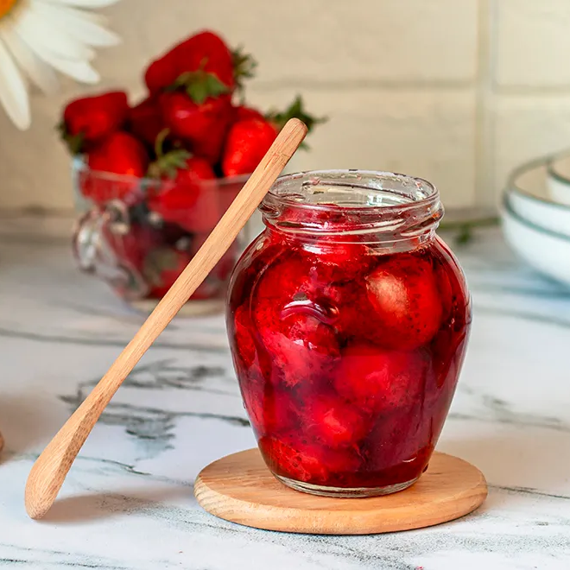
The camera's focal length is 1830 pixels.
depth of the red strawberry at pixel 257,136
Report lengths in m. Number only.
0.796
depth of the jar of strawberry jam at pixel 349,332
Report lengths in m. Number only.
0.576
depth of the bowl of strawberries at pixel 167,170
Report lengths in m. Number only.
0.800
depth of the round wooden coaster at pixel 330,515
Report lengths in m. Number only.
0.589
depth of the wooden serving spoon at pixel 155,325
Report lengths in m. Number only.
0.593
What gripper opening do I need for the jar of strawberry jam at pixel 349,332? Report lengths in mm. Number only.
76
